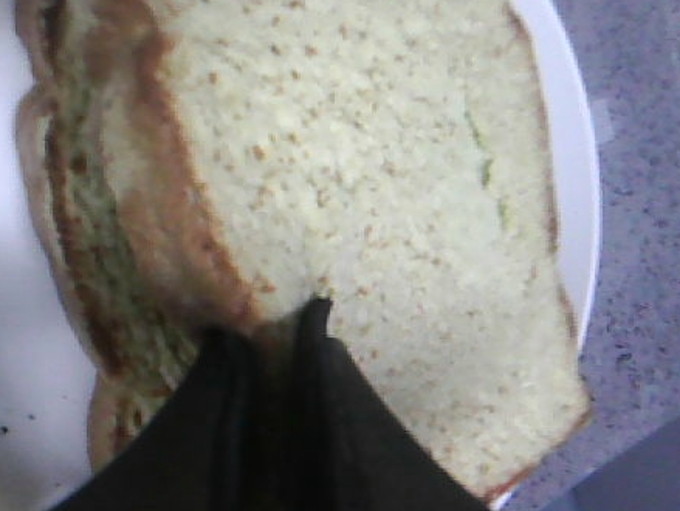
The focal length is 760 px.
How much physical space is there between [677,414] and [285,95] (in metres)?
0.215

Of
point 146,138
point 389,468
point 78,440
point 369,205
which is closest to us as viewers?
point 389,468

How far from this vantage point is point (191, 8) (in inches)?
4.38

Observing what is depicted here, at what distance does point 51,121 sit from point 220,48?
0.122ft

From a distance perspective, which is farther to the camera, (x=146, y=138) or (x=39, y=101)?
(x=39, y=101)

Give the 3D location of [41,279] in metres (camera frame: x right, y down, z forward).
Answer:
(-0.060, 0.005, 0.149)

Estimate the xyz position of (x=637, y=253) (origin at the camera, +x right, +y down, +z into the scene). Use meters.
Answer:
(0.097, -0.001, 0.260)

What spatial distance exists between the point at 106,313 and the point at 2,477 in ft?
0.137

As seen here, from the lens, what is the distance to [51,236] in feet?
0.448

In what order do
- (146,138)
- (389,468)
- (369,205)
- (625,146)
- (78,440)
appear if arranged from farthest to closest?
(625,146) → (78,440) → (369,205) → (146,138) → (389,468)

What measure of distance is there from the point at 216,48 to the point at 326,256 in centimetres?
3.9

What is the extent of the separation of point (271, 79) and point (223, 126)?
0.038 ft

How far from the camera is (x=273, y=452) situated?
0.116 metres

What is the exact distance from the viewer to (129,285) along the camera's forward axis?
0.413 ft

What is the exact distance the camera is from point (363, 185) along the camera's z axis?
5.23 inches

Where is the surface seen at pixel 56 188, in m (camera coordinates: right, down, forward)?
(-0.050, -0.012, 0.131)

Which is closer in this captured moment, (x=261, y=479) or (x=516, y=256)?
(x=261, y=479)

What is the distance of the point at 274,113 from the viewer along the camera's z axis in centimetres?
12.2

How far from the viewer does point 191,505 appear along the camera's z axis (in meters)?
0.071

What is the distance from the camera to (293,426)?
11.2 centimetres

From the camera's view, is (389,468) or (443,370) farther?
(443,370)

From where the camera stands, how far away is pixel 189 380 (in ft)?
0.340

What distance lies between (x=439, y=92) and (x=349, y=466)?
8.5 cm
